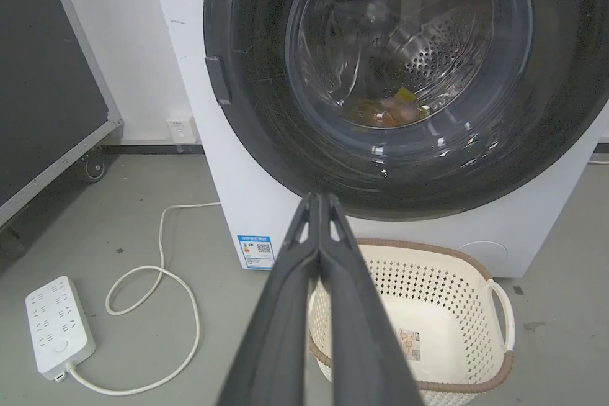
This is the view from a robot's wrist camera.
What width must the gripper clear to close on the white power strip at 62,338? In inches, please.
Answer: ~4.4in.
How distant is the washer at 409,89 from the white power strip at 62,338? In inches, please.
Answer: ~31.9in.
